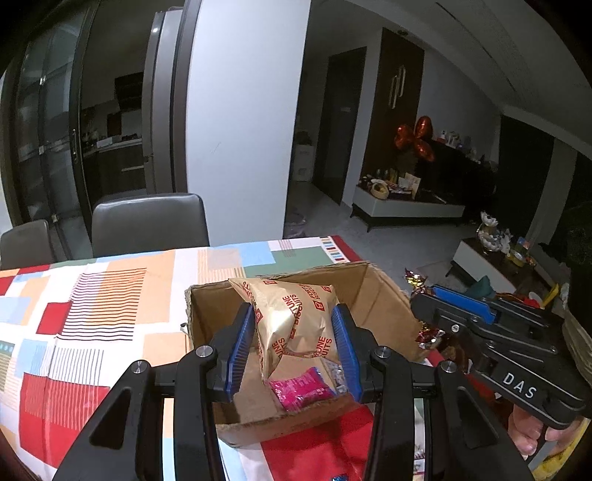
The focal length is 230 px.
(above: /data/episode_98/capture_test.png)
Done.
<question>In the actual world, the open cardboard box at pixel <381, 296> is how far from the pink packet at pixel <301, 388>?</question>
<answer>16cm</answer>
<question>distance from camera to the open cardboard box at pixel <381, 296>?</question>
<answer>28cm</answer>
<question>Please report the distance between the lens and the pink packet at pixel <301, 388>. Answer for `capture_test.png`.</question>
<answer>26cm</answer>
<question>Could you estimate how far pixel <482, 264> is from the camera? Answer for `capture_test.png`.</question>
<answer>138cm</answer>
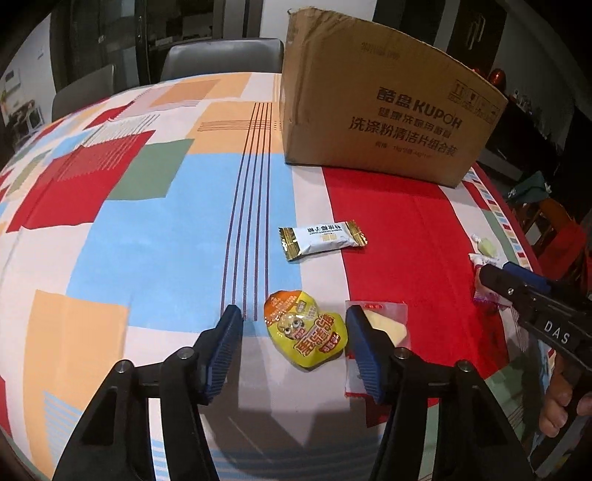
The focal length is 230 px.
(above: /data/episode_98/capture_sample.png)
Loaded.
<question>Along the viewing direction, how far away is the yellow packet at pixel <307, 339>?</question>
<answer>11cm</answer>
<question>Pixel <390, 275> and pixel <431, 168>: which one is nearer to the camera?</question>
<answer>Pixel <390, 275></answer>
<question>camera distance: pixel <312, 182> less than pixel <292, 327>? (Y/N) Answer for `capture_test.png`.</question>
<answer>N</answer>
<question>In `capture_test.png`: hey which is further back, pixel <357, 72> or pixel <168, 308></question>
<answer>Pixel <357, 72></answer>
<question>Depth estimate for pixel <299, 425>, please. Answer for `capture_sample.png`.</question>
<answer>9cm</answer>
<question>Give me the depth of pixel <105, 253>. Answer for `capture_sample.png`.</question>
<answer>13cm</answer>
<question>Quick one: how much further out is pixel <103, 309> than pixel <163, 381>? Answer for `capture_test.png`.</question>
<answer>26cm</answer>
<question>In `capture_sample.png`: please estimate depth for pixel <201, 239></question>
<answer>15cm</answer>
